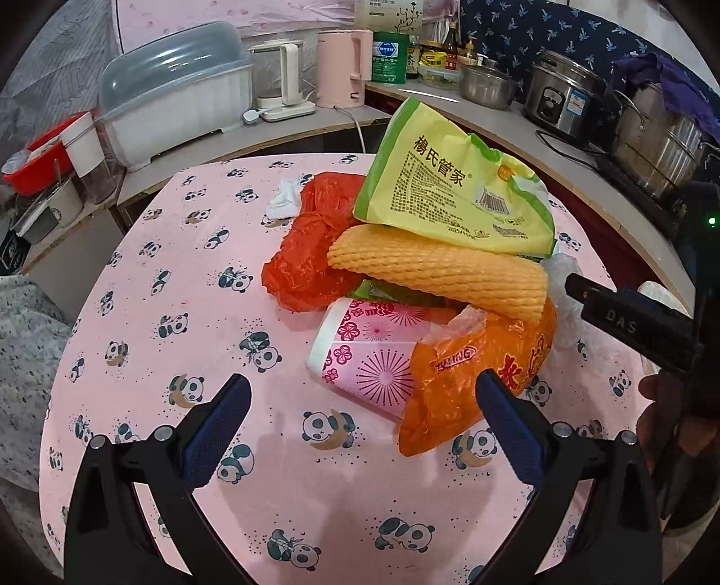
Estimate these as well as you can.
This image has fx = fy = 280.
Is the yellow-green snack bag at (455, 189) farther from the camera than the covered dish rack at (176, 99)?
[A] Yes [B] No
[B]
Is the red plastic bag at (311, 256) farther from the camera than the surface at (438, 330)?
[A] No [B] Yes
[B]
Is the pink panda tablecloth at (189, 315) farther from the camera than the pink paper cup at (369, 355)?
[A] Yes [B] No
[A]
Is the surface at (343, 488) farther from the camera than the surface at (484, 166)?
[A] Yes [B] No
[B]
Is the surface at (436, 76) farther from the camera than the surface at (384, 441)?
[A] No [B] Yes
[B]
